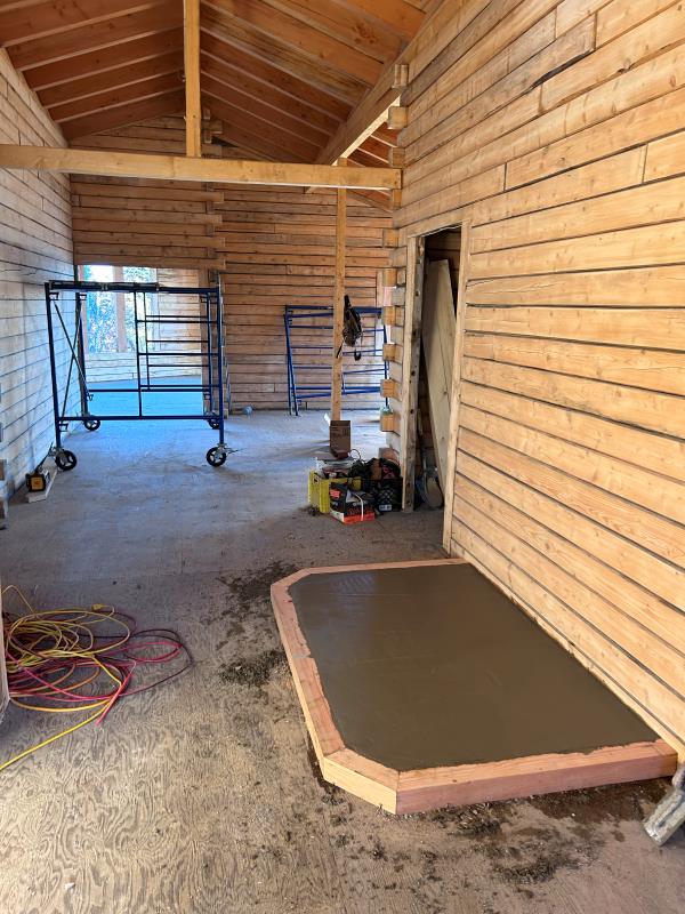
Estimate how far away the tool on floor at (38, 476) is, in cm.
562.1
